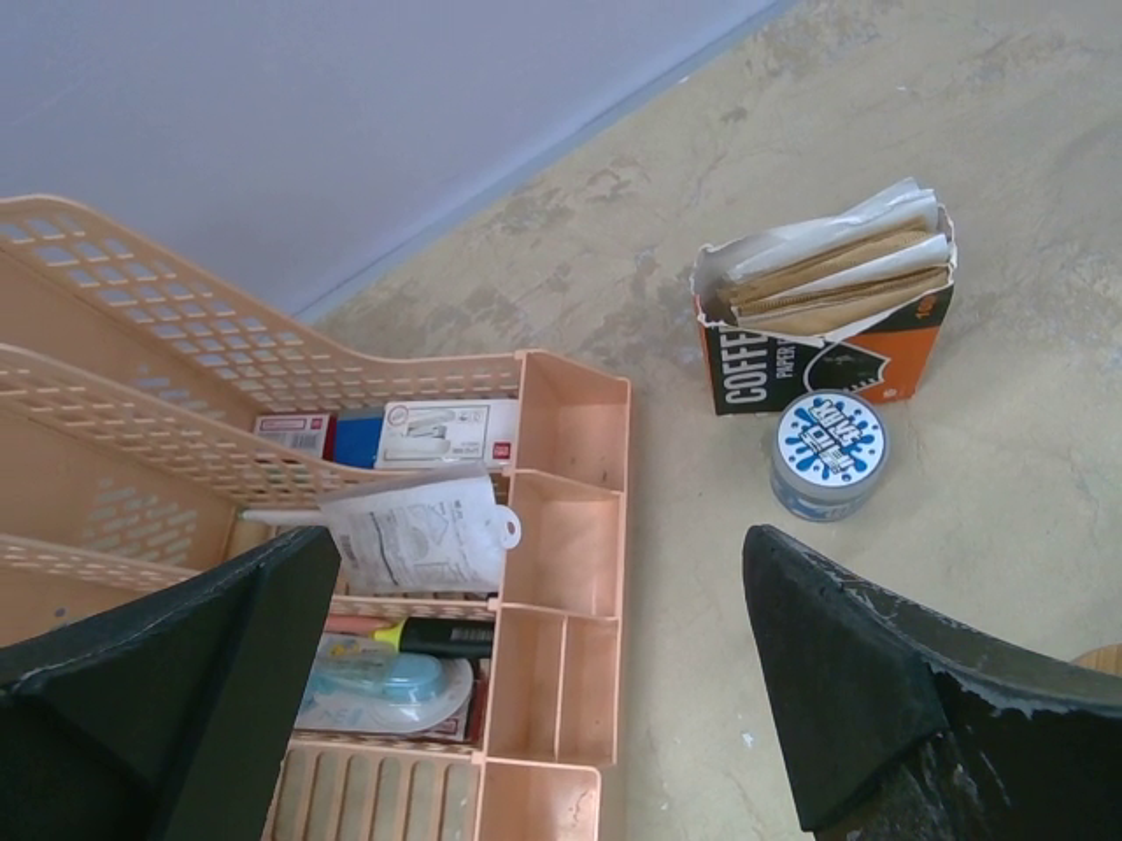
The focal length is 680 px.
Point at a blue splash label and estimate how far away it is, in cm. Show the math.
Location: (831, 437)
Opposite edges: (779, 439), (884, 439)
Size in the image = 884 - 779 = 105 px
Real size ≈ 5.9 cm
Depth = focal length · real size / size in the image = 680 · 5.9 / 105 = 38.2 cm
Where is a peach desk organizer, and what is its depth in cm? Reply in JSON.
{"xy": [142, 367], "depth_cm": 45.8}
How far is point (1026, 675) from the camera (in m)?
0.069
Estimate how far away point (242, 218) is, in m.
0.548
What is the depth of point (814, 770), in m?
0.106
